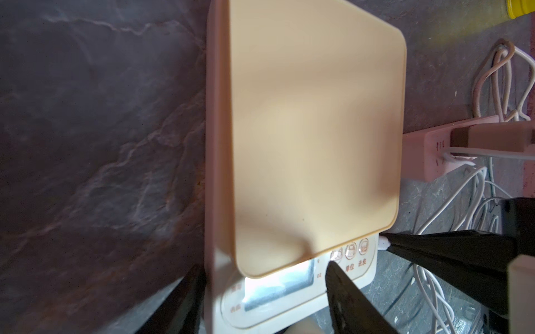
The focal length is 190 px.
lateral gap to the tan platform: 2.0 cm to the right
axial distance tip to the tan platform: 3.2 cm
claw tip to the pink power strip distance: 17.1 cm
